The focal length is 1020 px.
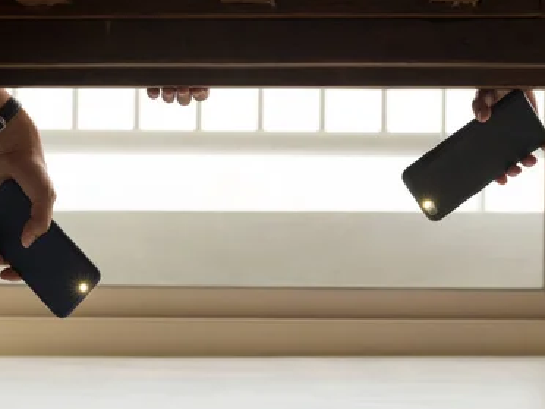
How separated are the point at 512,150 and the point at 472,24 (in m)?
0.48

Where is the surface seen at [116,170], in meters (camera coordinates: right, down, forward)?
(-0.41, -0.09, 2.69)

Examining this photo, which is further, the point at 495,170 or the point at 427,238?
the point at 427,238

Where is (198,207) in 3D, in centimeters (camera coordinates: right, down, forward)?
(-19, 1, 262)

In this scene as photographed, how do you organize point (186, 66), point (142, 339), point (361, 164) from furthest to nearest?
point (361, 164) → point (142, 339) → point (186, 66)

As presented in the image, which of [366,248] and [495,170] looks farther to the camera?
[366,248]

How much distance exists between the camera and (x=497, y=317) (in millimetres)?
2299

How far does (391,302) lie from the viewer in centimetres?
229

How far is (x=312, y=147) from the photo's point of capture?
2669mm

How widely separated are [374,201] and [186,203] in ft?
1.58

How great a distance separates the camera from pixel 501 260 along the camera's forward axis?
250 cm

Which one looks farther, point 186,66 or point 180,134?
point 180,134

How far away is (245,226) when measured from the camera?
2.53 m

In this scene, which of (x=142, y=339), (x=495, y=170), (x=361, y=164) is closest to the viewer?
(x=495, y=170)

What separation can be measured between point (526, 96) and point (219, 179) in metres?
1.47

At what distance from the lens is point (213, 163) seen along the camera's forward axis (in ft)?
8.68

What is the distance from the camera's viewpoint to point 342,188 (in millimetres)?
2660

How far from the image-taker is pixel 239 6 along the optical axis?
777mm

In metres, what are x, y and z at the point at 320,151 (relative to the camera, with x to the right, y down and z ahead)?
(0.12, -0.14, 2.67)

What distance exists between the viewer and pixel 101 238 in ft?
8.45

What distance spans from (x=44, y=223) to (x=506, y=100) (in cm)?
57

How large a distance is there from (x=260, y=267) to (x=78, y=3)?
1751 mm

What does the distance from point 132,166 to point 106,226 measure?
0.64 ft
